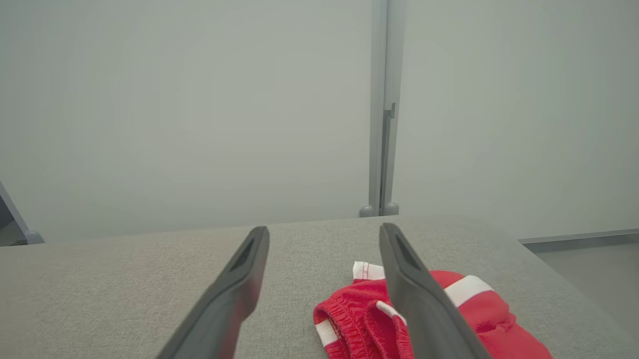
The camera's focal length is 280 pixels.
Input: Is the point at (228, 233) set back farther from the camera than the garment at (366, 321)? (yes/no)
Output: Yes
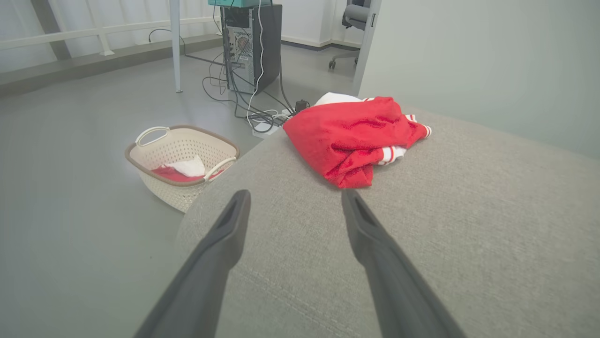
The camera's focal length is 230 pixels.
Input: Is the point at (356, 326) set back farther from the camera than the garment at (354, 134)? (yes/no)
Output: No
